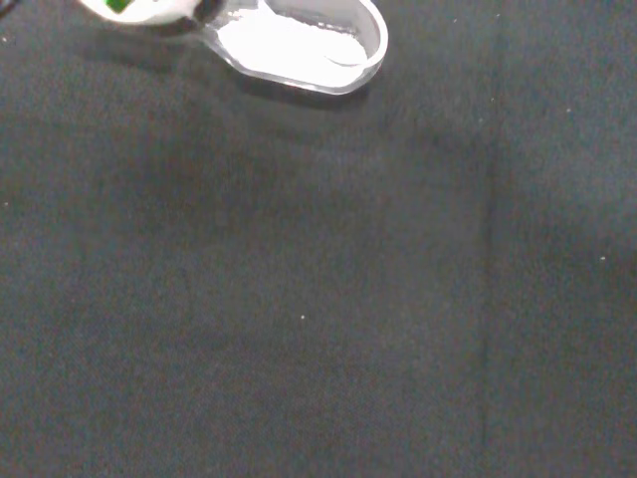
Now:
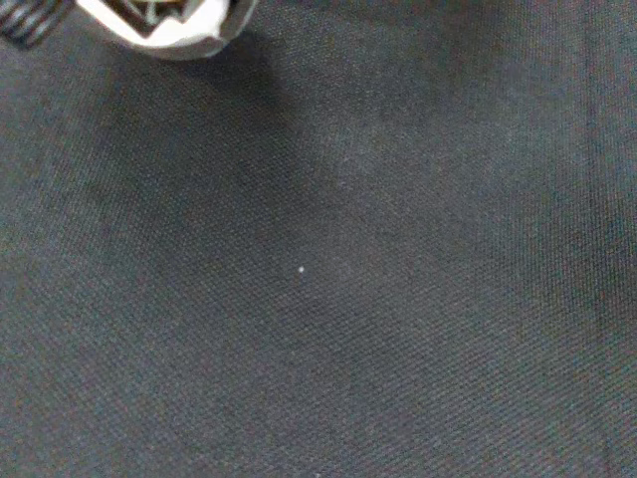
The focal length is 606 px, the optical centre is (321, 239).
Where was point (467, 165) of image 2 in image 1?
[410, 245]
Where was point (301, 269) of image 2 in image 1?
[303, 315]
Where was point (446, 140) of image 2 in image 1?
[397, 229]
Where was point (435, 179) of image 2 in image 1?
[389, 255]
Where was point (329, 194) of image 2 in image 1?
[322, 267]
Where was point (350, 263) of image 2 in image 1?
[334, 310]
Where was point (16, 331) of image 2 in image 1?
[142, 354]
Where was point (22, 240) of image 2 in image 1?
[142, 301]
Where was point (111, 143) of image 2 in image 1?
[190, 239]
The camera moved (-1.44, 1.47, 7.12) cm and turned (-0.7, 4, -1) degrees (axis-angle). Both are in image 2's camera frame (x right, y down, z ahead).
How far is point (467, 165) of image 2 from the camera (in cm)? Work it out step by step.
Match in image 1: (410, 245)
Lens distortion: small
Corrected for the turn = (410, 245) rotated by (0.7, -4, 1) degrees = (367, 239)
Disparity in x = 367 - 467 = -100 px
Pixels from centre = 367 - 321 = 46 px
Depth = (focal length * move right - pixels from centre * move ahead) / disparity = (606 * (-1.44) - 46 * 7.12) / (-100) = (-872.64 - 327.52) / (-100) = -1200.16 / (-100) = 12.0 cm
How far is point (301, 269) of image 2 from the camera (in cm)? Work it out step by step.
Match in image 1: (303, 315)
Lens distortion: small
Corrected for the turn = (303, 315) rotated by (0.7, -4, 1) degrees = (259, 307)
Disparity in x = 259 - 301 = -42 px
Pixels from centre = 259 - 321 = -62 px
Depth = (focal length * move right - pixels from centre * move ahead) / disparity = (606 * (-1.44) - (-62) * 7.12) / (-42) = (-872.64 - (-441.44)) / (-42) = -431.2 / (-42) = 10.3 cm
